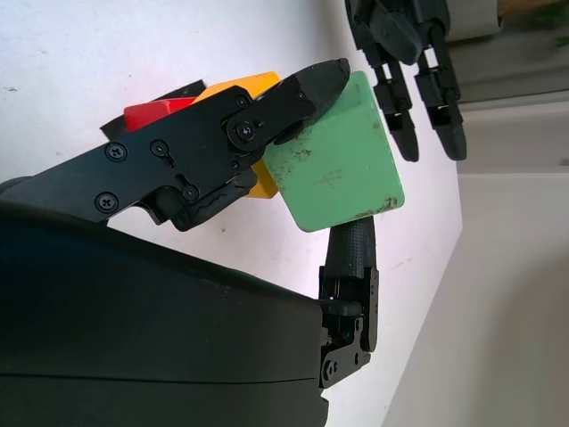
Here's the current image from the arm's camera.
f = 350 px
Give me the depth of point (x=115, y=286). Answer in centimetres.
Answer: 5.6
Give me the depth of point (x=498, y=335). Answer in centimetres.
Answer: 90.9
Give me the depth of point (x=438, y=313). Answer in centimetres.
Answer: 92.2
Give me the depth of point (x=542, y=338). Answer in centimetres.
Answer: 89.4
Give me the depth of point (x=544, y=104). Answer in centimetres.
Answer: 203.3
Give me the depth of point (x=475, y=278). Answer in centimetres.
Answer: 104.3
